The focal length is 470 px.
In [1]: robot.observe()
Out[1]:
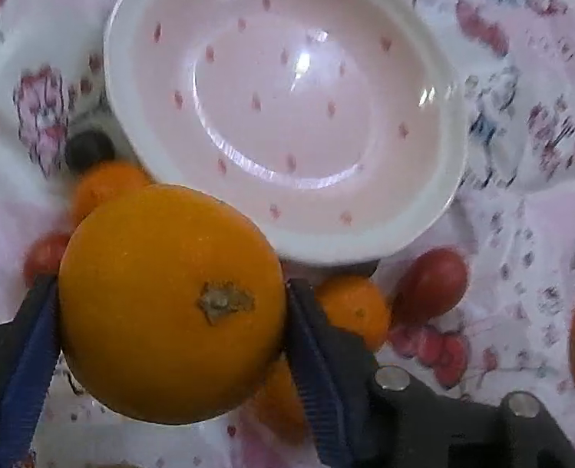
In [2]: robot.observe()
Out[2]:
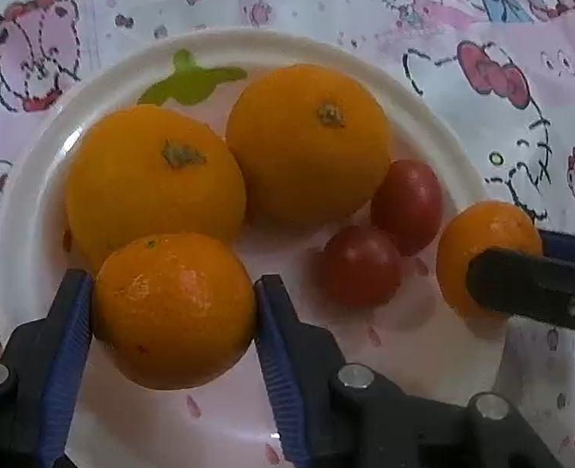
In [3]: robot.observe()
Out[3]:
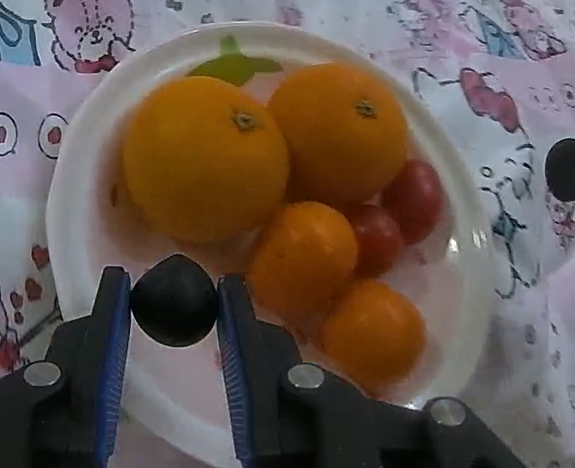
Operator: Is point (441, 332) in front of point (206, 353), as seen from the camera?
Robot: Nope
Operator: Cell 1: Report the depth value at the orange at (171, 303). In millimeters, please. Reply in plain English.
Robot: 91 millimetres, roughly.
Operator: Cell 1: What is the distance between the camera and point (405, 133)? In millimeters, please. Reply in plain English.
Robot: Depth: 262 millimetres.
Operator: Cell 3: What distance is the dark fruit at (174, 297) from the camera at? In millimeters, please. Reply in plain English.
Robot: About 113 millimetres from the camera.
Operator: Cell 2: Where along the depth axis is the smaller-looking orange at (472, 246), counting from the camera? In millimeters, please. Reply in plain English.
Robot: About 152 millimetres.
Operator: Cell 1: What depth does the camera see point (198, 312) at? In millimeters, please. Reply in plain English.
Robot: The camera is 92 millimetres from point (198, 312).
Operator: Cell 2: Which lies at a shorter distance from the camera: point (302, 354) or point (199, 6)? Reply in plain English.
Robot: Looks like point (302, 354).
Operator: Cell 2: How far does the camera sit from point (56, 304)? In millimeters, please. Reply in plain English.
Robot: 90 millimetres from the camera.
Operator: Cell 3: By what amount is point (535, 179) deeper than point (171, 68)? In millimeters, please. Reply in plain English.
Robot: Estimated 79 millimetres.
